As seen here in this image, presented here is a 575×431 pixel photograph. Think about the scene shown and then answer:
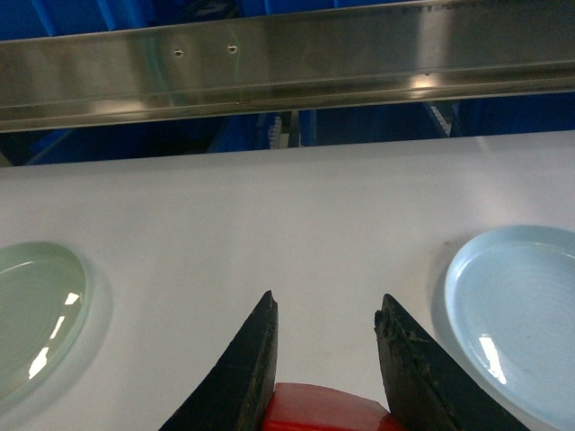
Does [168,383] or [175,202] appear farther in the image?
[175,202]

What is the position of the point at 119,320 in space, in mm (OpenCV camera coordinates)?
(-166, 93, 344)

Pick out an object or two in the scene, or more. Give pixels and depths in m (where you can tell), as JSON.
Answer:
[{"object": "pale blue plate", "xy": [517, 315], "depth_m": 0.307}, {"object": "red block", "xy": [319, 408]}]

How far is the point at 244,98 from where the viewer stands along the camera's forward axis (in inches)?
15.11

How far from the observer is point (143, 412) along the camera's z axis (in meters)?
0.288

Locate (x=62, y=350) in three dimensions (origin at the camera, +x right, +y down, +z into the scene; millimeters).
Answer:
(-206, 114, 318)

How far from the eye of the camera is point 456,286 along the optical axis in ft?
1.075

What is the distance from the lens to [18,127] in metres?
0.433

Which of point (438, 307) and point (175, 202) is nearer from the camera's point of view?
point (438, 307)

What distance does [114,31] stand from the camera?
339 millimetres

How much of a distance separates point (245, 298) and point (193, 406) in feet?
0.963

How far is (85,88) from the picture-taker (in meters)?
0.384

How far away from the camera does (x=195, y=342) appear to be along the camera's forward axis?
32.5cm

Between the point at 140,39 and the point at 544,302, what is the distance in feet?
1.452

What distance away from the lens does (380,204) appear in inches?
16.39

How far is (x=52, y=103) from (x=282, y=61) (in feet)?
0.874

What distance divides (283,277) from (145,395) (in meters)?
0.158

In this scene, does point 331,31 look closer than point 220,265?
Yes
